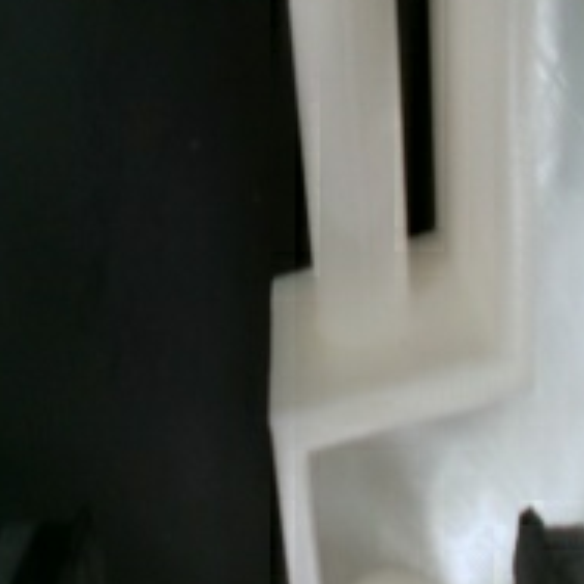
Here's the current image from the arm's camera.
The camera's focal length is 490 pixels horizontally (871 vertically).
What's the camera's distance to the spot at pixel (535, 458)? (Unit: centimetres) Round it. It's 10 cm away.
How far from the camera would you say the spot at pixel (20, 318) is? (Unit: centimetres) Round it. I'd say 9 cm.
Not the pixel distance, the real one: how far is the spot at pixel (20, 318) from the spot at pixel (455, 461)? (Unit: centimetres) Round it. roughly 9 cm
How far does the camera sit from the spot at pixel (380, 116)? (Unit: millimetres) It's roughly 85 mm from the lens.
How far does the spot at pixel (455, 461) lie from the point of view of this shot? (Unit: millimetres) About 101 mm from the camera.
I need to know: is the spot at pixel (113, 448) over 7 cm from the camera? yes
